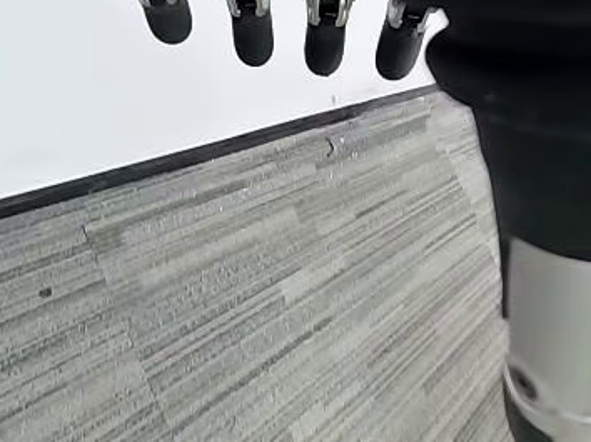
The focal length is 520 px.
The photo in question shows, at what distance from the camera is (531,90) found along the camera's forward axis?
6.2 centimetres

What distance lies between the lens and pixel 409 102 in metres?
1.23

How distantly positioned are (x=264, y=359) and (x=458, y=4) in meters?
0.77

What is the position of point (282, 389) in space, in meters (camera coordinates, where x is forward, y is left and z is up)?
(0.799, 0.019, -0.251)

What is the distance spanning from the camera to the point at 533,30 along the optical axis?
0.192 ft

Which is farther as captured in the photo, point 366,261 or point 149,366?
point 366,261

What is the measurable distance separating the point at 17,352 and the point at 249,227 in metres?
0.37

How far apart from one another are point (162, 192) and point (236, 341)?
0.792ft

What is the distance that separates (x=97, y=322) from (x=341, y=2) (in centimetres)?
58.7

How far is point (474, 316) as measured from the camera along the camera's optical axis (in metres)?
1.16

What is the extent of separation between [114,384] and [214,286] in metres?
0.19

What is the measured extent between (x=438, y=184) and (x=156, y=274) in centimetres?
74.0

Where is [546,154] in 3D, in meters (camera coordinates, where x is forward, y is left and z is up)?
(0.067, -0.032, 0.009)

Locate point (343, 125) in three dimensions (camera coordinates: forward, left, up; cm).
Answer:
(105.1, -9.6, 19.6)

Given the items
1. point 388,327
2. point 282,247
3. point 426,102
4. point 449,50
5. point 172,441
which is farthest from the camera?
point 426,102

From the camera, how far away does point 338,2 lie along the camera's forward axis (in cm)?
15.7

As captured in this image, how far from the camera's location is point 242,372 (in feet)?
2.51

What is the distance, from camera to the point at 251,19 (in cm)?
15.8

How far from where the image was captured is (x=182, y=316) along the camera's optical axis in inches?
28.52

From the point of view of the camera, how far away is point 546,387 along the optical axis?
0.299 ft

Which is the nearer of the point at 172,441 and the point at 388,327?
the point at 172,441

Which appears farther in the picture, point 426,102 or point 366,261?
point 426,102

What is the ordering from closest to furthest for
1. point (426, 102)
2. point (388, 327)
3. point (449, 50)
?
point (449, 50) → point (388, 327) → point (426, 102)
